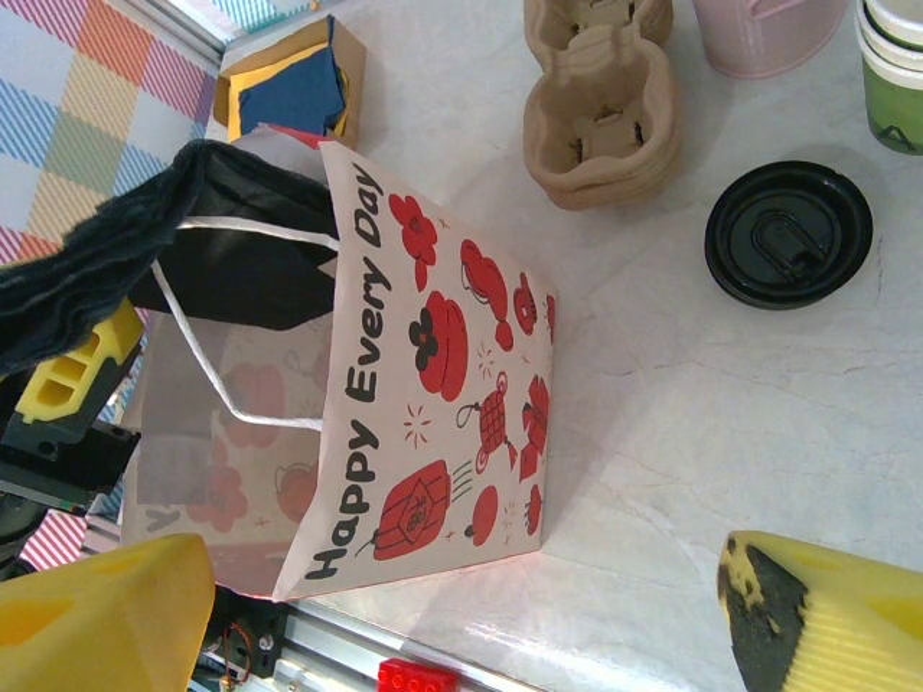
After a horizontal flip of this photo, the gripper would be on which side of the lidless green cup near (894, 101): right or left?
Right.
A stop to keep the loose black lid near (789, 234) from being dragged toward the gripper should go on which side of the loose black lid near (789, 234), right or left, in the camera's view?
Left.
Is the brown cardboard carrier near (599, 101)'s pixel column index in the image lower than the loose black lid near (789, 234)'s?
Yes.
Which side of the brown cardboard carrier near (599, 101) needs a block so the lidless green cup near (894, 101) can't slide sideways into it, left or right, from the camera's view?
Right.
